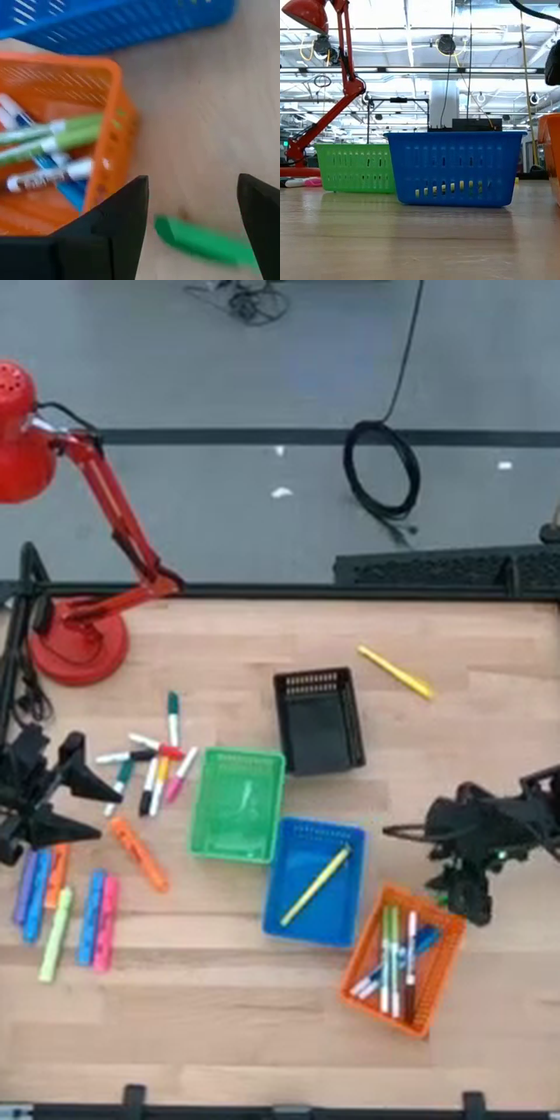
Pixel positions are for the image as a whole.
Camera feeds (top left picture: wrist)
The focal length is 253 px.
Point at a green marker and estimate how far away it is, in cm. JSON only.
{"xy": [204, 245], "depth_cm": 15.0}
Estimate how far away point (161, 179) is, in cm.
17.1
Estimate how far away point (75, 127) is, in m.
0.17
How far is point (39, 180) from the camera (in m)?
0.17
